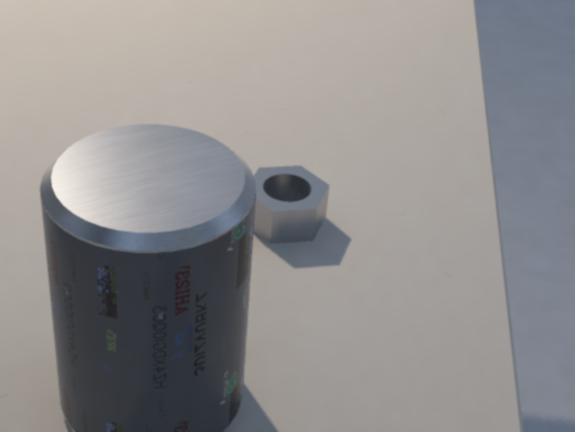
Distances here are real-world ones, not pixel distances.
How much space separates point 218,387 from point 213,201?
7.8 cm

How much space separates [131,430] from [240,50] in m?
0.35

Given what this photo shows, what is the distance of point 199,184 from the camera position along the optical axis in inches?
13.02

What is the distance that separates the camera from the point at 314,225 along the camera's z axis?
0.48 m

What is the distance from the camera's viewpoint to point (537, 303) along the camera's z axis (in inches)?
72.10

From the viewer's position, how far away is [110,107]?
0.58 m

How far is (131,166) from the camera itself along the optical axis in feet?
1.10

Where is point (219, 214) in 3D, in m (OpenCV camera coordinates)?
(-0.022, 0.000, 0.318)

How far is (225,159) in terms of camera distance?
13.55 inches

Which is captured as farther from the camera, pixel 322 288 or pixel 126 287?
pixel 322 288

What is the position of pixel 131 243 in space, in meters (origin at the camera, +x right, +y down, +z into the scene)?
(-0.049, 0.009, 0.307)

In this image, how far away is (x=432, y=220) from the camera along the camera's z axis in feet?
1.68

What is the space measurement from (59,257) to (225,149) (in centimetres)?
7.1

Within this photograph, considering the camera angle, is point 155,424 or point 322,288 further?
point 322,288

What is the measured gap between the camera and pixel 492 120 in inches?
93.55

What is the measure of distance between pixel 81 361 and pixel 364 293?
160mm

